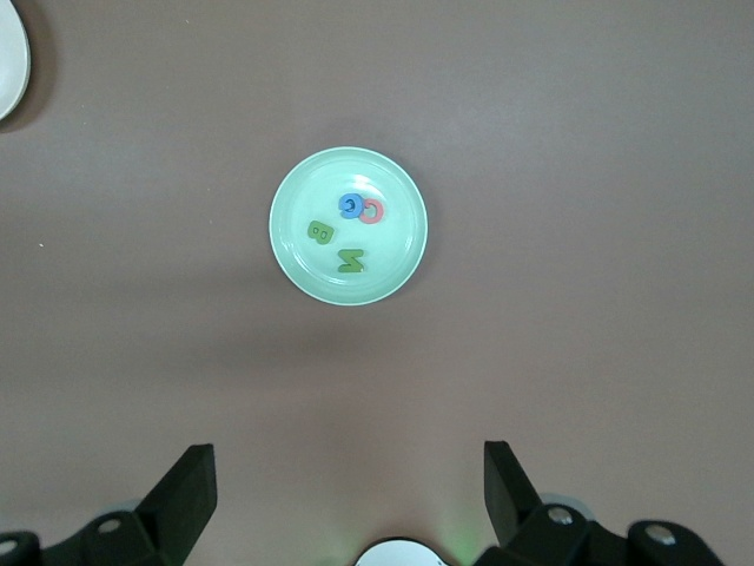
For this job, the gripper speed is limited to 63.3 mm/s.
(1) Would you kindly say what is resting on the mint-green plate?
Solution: Small colourful pieces shaped like letters or numbers are on the plate.
(2) Camera distance of the green plate @ (310, 190)? (in millimetres) No need to be exact.
Solution: around 582 millimeters
(3) need width of the green plate @ (310, 190)
(in millimetres) No need to be exact.
Solution: around 199 millimeters
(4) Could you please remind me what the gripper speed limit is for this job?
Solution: The gripper speed limit is 63.3 mm/s.
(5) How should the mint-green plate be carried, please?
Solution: Hold the rim and keep it level.
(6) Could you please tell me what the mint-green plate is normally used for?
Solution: It is normally used for serving or holding food.
